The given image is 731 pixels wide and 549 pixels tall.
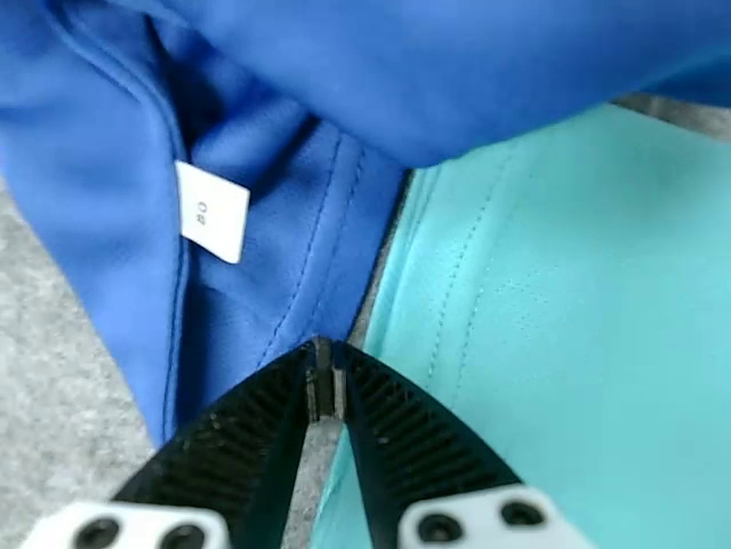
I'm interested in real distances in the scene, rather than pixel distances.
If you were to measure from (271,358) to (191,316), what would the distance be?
2.1 centimetres

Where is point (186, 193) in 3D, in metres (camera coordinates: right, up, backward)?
(-0.031, 0.014, -0.097)

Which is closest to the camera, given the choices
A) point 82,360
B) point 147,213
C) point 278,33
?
point 278,33

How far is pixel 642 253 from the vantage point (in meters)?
0.117

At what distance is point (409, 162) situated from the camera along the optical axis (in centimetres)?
8.9

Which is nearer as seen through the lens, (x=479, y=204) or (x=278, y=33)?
(x=278, y=33)

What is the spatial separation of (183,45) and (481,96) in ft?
0.206

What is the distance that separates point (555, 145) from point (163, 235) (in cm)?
8.5

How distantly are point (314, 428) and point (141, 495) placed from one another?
0.179 feet

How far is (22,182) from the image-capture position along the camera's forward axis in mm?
103

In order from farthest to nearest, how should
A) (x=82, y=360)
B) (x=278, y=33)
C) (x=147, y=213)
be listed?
1. (x=82, y=360)
2. (x=147, y=213)
3. (x=278, y=33)

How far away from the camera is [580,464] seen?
0.423 ft

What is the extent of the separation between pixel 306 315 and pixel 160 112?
0.051 m

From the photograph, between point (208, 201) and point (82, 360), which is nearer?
point (208, 201)

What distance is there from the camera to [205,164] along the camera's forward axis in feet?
0.332

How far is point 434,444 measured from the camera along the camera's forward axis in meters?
0.091

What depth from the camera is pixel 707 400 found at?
0.408 ft

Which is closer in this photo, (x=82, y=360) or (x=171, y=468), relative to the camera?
(x=171, y=468)

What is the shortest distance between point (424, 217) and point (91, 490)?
0.344ft

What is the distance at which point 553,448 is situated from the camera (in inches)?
5.03

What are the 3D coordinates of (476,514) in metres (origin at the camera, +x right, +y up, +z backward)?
(0.018, -0.035, -0.074)

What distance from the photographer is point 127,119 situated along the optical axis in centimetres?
9.9

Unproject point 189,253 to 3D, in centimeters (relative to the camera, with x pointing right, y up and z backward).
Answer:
(-3.2, 0.3, -10.2)
